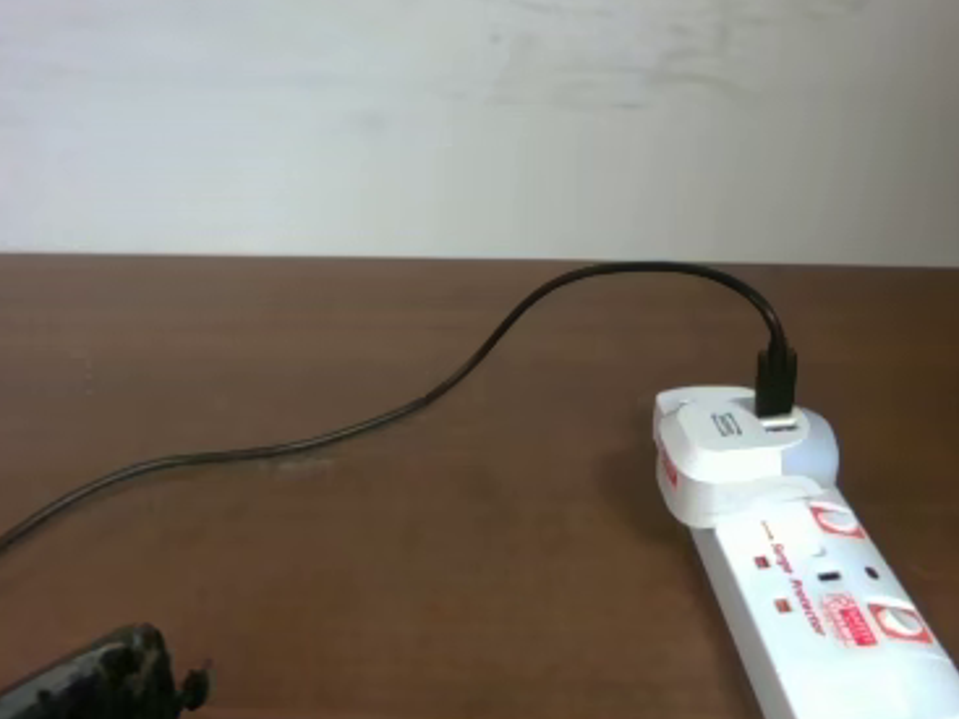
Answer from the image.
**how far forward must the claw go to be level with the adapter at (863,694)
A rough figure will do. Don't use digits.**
one hundred thirty-one millimetres

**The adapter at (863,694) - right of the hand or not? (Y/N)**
Y

